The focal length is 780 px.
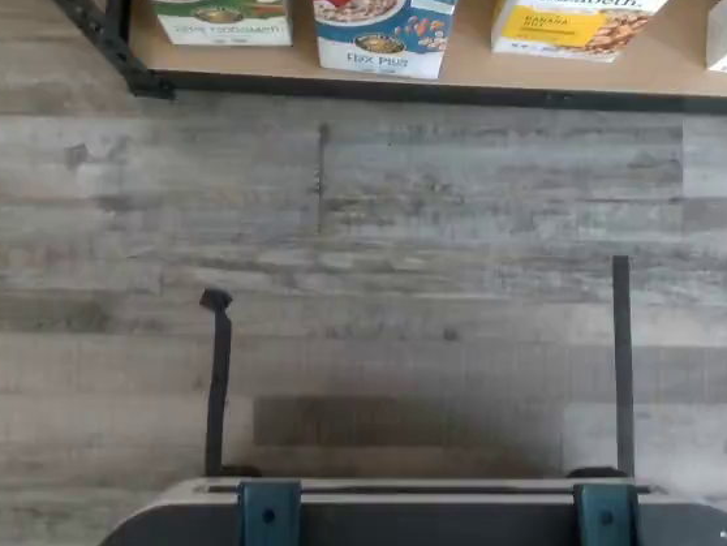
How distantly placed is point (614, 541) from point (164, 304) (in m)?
0.562

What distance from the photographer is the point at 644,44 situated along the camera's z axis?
84.3 centimetres

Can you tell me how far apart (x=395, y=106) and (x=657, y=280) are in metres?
0.363

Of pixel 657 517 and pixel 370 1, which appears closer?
pixel 657 517

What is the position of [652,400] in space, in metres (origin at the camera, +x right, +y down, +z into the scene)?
(0.329, 0.145, 0.887)

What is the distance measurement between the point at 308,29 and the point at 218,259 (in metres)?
0.274

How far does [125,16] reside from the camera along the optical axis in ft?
2.721

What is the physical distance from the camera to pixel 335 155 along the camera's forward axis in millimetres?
914

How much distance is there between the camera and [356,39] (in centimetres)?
75.6

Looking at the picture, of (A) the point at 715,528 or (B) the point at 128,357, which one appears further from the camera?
(B) the point at 128,357

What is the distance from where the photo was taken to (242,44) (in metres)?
0.830

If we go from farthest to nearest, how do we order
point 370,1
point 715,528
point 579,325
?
point 579,325, point 370,1, point 715,528

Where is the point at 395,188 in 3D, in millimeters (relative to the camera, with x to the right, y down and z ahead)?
(37, -98, 909)

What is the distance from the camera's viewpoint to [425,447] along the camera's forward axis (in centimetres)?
88.7

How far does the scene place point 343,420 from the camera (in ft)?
2.924

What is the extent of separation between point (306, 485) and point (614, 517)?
234 millimetres

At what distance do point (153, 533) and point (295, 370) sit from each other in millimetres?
345

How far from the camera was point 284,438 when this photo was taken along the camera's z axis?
0.891m

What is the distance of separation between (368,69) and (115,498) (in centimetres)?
54.6

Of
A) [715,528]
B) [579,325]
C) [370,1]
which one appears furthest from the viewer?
[579,325]

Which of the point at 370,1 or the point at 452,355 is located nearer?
the point at 370,1

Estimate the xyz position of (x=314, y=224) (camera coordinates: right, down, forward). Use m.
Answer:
(-0.056, -0.056, 0.907)

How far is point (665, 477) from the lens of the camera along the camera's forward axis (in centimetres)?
88.2
